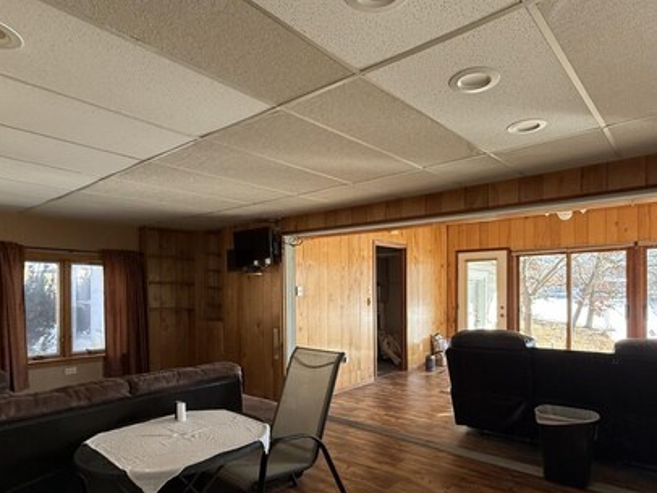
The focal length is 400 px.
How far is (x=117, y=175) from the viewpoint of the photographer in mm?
3492

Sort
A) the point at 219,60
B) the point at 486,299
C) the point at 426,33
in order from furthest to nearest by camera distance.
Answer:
the point at 486,299 > the point at 219,60 > the point at 426,33

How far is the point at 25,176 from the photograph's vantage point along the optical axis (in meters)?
3.62

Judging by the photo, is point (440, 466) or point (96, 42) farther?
point (440, 466)

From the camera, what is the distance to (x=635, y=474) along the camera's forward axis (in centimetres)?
252

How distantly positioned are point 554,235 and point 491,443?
4257 mm

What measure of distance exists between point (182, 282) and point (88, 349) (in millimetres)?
1544

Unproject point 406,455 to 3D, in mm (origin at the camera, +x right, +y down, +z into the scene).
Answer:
(683, 1807, 3168)

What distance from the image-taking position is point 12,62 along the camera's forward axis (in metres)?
1.83

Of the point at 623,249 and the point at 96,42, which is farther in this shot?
the point at 623,249

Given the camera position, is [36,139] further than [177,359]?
No

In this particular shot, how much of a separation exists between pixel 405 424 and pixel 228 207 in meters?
3.07

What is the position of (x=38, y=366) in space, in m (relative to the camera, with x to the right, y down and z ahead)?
(-3.64, 1.58, 5.42)

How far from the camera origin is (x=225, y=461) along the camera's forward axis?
6.05 feet

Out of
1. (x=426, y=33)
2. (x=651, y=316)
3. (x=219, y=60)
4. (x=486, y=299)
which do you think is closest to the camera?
(x=426, y=33)

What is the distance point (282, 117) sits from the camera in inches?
88.6

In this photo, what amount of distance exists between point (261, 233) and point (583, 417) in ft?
13.2

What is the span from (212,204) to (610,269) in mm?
5800

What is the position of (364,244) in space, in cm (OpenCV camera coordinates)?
(61, 2, 619)

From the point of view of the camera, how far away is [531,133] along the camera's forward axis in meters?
2.31

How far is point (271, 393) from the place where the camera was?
17.1ft

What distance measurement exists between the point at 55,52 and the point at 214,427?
5.96 feet

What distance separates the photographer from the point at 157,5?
1456 millimetres
